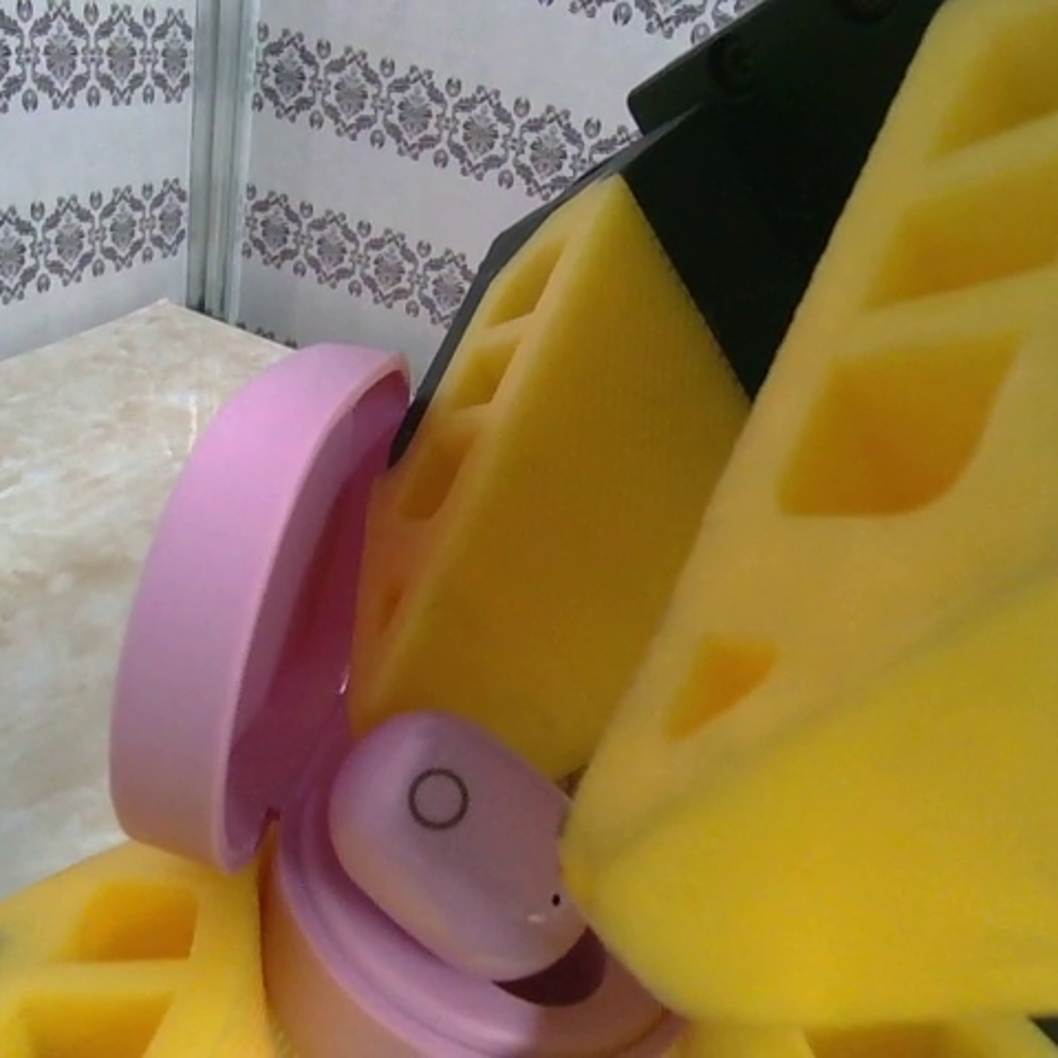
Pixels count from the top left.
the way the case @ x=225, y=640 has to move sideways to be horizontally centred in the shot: right.
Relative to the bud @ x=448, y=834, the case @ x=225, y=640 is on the left in the image.
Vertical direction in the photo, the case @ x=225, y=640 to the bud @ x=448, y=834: down.
